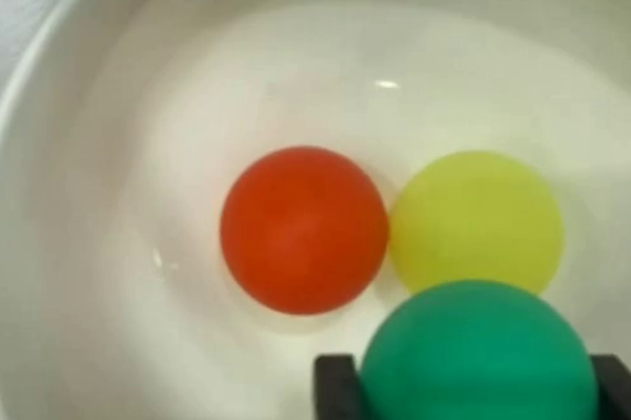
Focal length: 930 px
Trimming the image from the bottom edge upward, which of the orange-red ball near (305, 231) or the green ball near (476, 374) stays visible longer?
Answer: The orange-red ball
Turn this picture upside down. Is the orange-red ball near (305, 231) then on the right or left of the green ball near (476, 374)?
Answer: Right
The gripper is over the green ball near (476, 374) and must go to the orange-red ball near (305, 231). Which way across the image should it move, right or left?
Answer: Left
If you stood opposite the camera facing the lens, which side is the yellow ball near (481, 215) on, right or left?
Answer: Left
